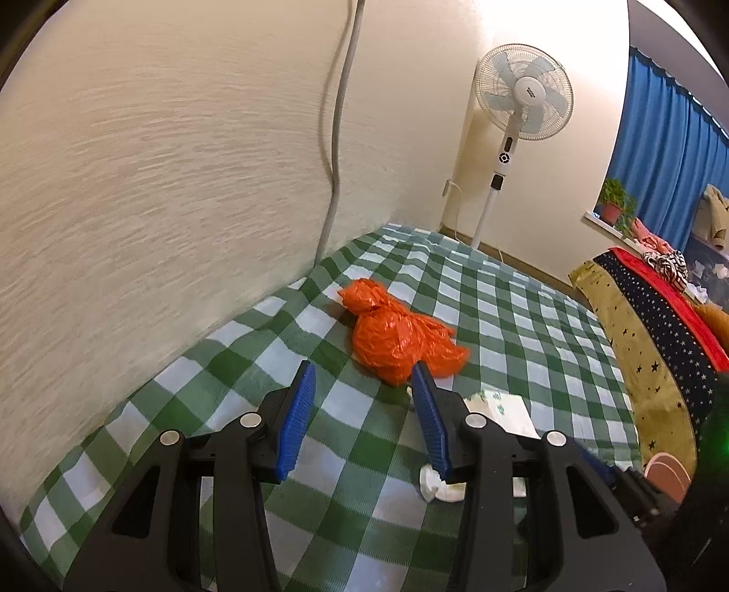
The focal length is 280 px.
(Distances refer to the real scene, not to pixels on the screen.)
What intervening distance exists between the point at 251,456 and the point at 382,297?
0.196 metres

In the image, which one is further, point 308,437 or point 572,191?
point 572,191

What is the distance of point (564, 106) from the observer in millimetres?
730

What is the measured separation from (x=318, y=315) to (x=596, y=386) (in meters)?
0.353

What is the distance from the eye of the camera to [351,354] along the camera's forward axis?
9.20 inches

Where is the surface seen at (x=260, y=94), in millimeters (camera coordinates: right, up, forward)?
(-73, 143, 149)

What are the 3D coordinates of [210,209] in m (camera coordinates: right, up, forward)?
(-0.106, 0.061, 0.165)

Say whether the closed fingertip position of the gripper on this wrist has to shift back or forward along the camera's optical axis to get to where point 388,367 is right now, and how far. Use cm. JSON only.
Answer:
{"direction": "forward", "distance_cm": 8.2}

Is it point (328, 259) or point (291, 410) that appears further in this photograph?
point (328, 259)

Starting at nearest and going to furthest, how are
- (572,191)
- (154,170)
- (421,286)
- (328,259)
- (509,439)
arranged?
(509,439), (154,170), (328,259), (421,286), (572,191)

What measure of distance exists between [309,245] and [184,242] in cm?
17.2

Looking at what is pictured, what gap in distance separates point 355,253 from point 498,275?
0.831ft

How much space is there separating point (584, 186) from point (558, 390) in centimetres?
140.4

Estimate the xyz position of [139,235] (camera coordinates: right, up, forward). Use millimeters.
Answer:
(-129, 36, 120)

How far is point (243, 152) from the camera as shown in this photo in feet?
0.548

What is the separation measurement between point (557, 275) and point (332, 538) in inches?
65.73

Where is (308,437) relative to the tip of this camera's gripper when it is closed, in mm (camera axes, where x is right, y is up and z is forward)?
(-36, -55, 31)

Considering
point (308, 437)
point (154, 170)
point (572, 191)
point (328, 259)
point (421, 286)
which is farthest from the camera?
point (572, 191)

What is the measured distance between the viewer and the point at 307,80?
0.179 metres

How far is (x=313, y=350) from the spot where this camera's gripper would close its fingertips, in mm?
97

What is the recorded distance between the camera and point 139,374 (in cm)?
14.8

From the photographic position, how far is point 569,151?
99.9cm

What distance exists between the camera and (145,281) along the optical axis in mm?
135

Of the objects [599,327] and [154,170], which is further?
[599,327]

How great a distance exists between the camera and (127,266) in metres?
0.118

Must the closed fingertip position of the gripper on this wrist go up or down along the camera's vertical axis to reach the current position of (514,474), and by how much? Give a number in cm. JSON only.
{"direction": "down", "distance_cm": 1.7}

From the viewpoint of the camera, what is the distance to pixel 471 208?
54.23 inches
